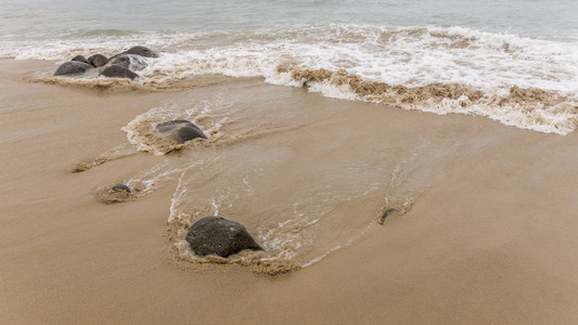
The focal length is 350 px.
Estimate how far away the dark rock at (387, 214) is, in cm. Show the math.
Edge pixels: (379, 224), (397, 208)
True size ≈ 25.3 cm
Size in the image = √((397 − 379)² + (224 − 208)²) = 24 px
Depth = focal length × true size / size in the image = 350 × 25.3 / 24 = 369.0 cm
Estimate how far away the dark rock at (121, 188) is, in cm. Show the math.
Edge pixels: (111, 188), (130, 190)
True size ≈ 23.2 cm
Size in the image = √((130 − 111)² + (190 − 188)²) = 19 px
Depth = focal length × true size / size in the image = 350 × 23.2 / 19 = 427.4 cm
